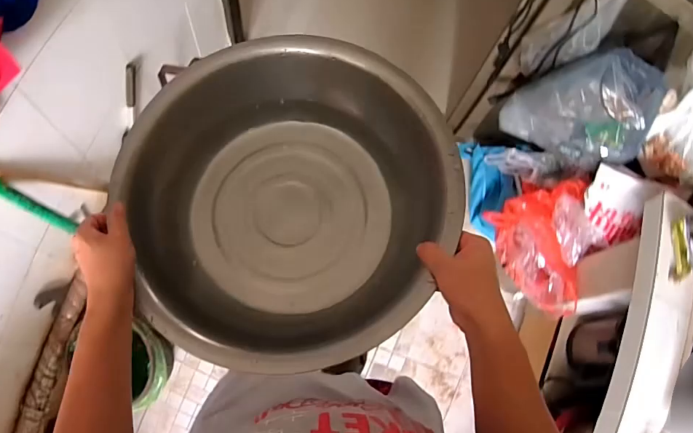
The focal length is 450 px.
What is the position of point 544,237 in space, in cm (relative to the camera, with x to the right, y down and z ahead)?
(57.0, 5.9, 120.5)

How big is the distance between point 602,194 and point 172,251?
1037mm

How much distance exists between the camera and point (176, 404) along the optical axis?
1253 millimetres

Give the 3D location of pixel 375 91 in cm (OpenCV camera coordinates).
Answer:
(3.7, -15.5, 54.6)

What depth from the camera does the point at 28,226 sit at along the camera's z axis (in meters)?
0.79

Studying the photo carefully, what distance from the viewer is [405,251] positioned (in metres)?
0.57

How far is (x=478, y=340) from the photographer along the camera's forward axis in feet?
1.39

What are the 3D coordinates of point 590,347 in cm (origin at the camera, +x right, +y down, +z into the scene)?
(62.0, 32.4, 97.5)

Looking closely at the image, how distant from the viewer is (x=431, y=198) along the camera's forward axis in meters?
0.53

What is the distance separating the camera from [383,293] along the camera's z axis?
546 mm

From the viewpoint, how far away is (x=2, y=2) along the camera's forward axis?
465 millimetres

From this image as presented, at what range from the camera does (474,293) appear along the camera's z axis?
42.4cm

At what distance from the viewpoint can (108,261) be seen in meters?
0.42
